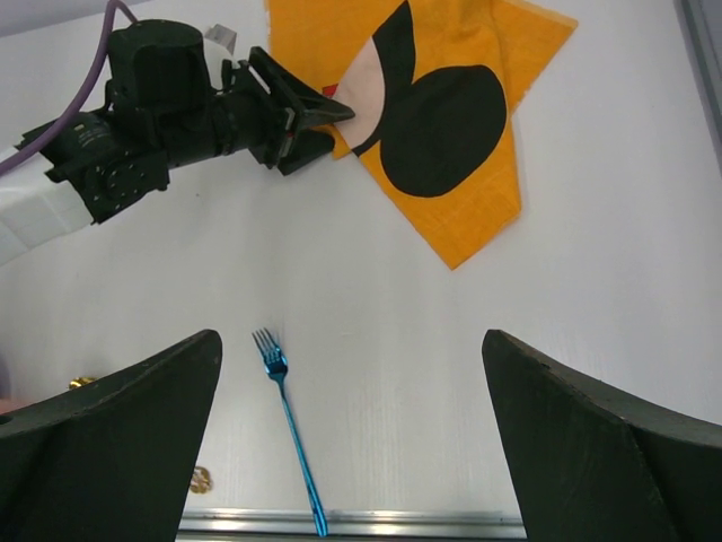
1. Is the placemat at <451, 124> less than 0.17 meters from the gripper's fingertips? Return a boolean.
false
